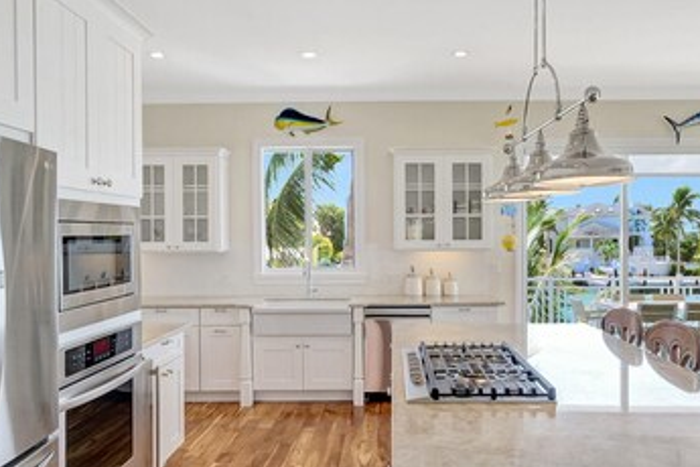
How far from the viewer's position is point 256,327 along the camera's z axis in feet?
16.8

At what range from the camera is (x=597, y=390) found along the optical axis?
1981mm

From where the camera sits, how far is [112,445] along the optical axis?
2717 mm

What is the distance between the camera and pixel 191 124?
19.0ft

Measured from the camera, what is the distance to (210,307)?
5.16 m

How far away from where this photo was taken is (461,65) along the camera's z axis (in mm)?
4703

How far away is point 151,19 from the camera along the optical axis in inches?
150

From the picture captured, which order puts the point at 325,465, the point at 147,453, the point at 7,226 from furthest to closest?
the point at 325,465 → the point at 147,453 → the point at 7,226

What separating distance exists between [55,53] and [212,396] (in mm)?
3453

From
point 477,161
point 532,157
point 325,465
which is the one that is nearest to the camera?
point 532,157

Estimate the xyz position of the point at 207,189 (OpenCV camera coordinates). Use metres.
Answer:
(-1.21, -0.37, 5.54)

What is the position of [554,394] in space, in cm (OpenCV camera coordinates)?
(64, 50, 188)

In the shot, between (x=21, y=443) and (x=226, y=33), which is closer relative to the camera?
(x=21, y=443)

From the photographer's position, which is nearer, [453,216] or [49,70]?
[49,70]

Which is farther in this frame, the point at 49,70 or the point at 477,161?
the point at 477,161

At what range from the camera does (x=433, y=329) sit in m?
3.29

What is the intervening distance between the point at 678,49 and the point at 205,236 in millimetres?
3981

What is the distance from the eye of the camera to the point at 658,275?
552cm

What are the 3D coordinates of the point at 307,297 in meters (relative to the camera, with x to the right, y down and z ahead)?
(-0.37, 0.58, 5.65)

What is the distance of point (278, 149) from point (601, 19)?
3038 mm

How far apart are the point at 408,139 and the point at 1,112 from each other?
3925mm

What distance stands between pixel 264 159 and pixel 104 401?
3.48m

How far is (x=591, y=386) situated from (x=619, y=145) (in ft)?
13.1
